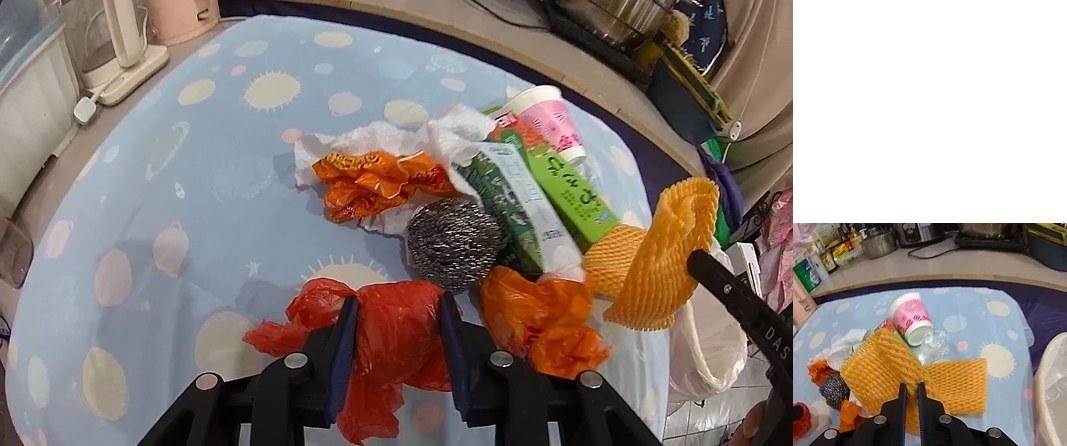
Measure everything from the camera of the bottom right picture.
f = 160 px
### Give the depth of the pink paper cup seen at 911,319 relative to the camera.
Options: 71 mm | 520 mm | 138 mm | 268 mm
268 mm

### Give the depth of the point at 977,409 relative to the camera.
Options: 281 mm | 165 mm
165 mm

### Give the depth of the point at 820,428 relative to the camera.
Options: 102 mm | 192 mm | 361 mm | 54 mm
192 mm

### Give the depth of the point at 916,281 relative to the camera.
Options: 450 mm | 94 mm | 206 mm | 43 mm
450 mm

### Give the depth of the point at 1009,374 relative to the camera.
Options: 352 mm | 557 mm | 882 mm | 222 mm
222 mm

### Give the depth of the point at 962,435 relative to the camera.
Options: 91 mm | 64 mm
64 mm

